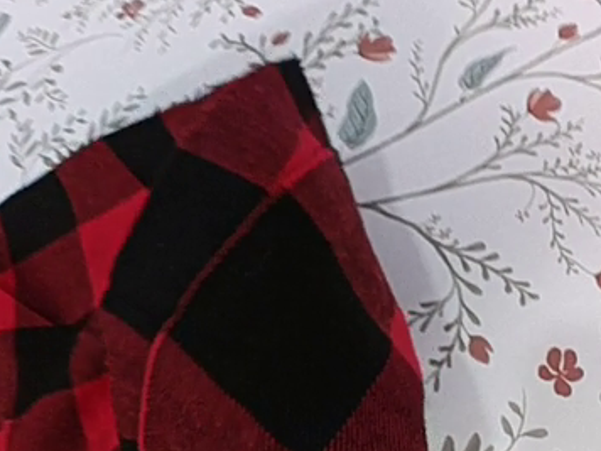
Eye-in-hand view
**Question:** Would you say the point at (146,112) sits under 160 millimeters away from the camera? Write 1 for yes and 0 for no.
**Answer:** 0

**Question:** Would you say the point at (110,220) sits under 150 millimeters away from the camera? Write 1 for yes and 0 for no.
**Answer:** 0

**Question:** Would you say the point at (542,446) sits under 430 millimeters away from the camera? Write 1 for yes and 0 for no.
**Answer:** 1

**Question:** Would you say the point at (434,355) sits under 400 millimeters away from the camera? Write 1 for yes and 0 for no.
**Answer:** 1

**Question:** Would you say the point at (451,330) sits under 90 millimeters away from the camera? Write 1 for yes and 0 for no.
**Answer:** 0

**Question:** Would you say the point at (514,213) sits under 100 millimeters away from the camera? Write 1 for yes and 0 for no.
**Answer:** 0

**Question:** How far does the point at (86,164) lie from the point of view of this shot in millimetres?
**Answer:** Approx. 236 millimeters

